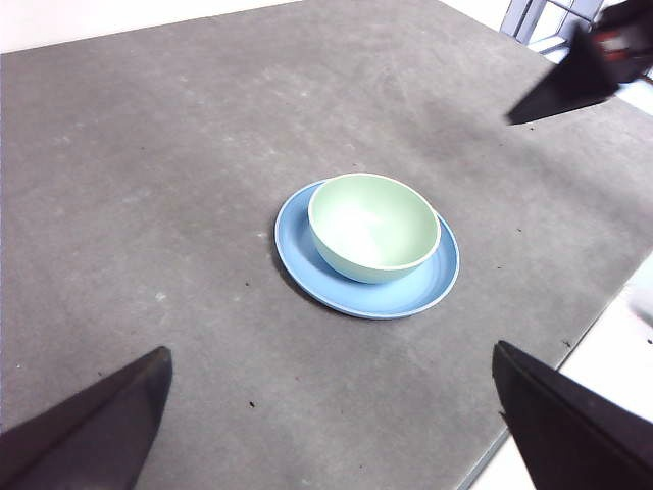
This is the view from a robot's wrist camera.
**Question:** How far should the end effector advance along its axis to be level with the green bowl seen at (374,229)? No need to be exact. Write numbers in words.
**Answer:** forty centimetres

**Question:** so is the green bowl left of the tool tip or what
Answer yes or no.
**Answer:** no

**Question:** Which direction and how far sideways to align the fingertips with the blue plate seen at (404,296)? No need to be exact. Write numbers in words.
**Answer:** right seven centimetres

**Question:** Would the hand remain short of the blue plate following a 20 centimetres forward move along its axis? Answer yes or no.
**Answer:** yes

